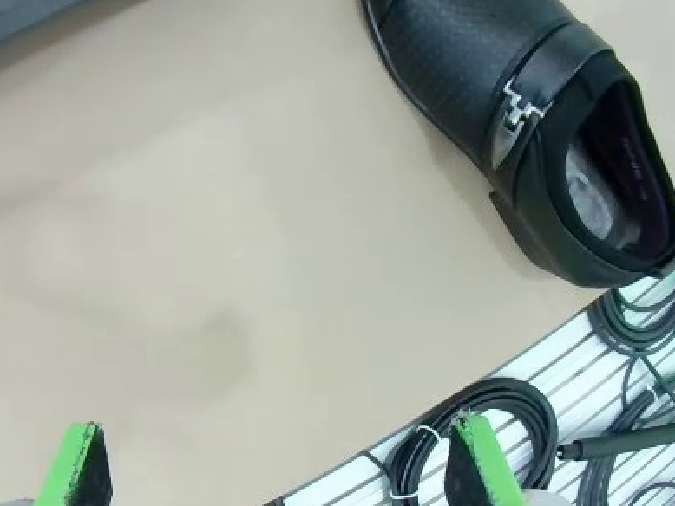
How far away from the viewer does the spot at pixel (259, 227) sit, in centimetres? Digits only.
32.6
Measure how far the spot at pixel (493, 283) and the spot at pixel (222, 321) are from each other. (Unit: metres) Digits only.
0.164
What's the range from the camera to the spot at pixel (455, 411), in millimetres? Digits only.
536
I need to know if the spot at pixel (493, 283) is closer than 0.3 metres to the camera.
no
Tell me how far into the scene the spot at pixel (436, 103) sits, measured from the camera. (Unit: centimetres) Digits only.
31.7
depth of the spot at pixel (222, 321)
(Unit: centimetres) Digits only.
32.7
